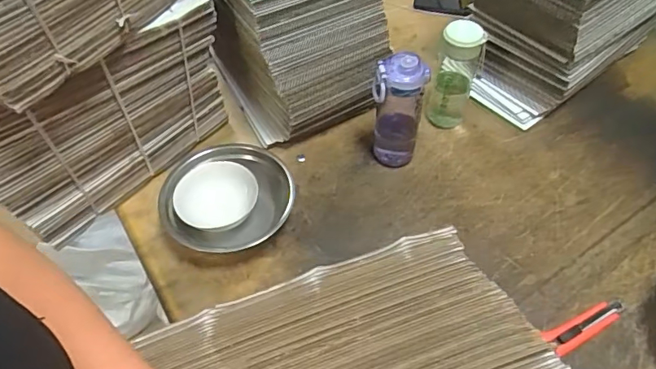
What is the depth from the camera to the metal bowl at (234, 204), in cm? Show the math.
Edges: (158, 197), (295, 197)
Actual size parallel to the image plane ~ 22.5 cm
Size in the image = 295 - 158 = 137 px
Focal length ~ 490 px
Distance = focal length * actual size / size in the image = 490 * 22.5 / 137 = 80.5 cm
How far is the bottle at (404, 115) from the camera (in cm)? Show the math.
Edges: (408, 51), (384, 165)
Actual size parallel to the image plane ~ 20.0 cm
Size in the image = sqrt((408 - 384)**2 + (165 - 51)**2) = 116 px
Distance = focal length * actual size / size in the image = 490 * 20.0 / 116 = 84.5 cm
